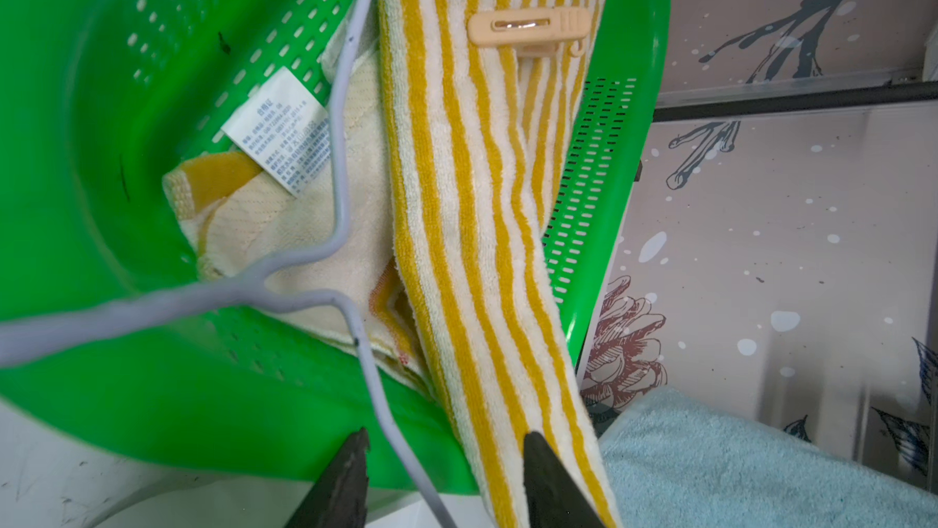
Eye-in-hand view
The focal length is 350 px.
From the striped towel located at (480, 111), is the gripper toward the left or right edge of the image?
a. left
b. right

a

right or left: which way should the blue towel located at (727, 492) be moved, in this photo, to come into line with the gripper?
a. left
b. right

a

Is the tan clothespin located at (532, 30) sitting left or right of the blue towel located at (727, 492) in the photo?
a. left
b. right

a

